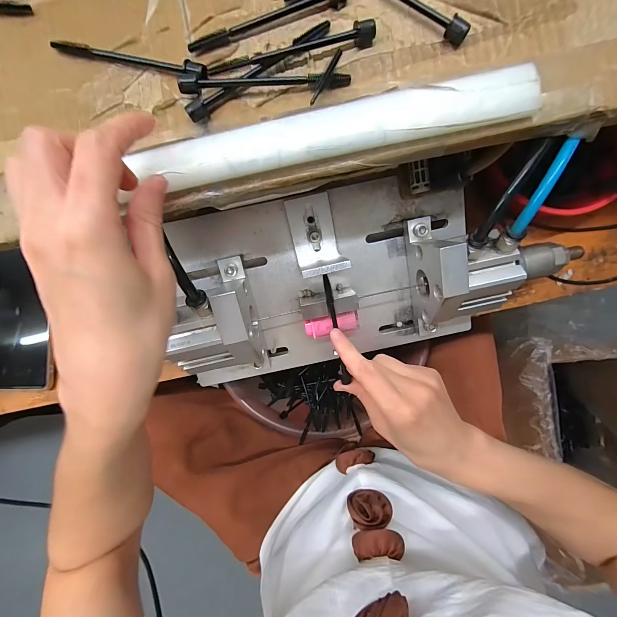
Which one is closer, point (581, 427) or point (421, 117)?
point (421, 117)

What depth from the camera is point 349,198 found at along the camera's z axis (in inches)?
10.44

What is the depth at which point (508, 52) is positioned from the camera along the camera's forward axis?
0.180m

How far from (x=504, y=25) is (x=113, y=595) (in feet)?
1.544

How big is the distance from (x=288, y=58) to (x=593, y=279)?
357mm

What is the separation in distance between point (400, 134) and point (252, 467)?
0.407 m

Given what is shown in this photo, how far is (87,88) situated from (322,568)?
1.459 feet

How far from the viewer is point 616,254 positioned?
0.320 metres

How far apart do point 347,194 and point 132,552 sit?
0.357 m

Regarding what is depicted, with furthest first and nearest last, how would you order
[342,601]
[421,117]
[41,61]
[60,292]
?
[342,601] > [41,61] > [421,117] > [60,292]

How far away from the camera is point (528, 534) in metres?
0.341

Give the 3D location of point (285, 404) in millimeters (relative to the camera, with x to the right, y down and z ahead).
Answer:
(-40, 166, 528)

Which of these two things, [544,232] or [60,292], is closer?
[60,292]

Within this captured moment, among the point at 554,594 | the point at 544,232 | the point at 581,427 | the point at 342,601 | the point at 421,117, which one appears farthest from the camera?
the point at 581,427

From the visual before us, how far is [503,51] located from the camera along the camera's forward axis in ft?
0.590

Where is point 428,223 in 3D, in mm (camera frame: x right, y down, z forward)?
(104, -74, 265)

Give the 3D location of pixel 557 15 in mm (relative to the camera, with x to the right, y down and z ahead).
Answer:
(146, -172, 180)

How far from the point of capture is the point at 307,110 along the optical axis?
17.6 centimetres

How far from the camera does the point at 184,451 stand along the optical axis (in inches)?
15.53

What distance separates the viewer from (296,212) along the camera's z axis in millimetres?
261

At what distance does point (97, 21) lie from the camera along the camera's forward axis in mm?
192

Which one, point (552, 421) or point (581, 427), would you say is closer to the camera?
point (552, 421)

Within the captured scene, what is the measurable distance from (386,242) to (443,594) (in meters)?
0.268
